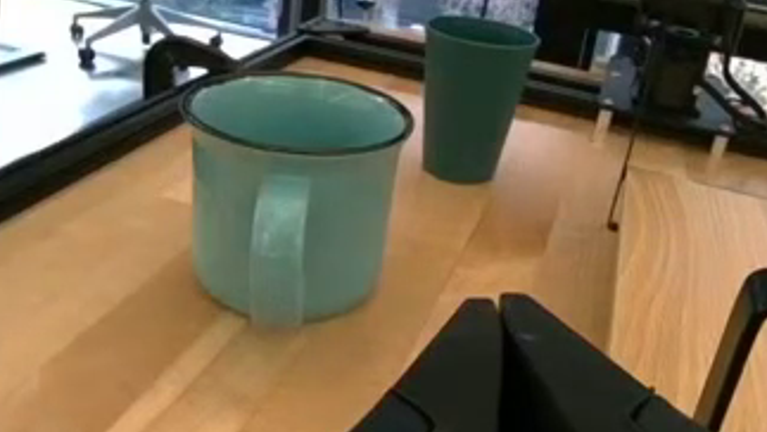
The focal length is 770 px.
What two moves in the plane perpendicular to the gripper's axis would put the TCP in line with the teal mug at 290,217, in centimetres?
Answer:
6.9 cm to the left, 6.4 cm down
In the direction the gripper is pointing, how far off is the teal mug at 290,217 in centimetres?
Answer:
20.8 cm
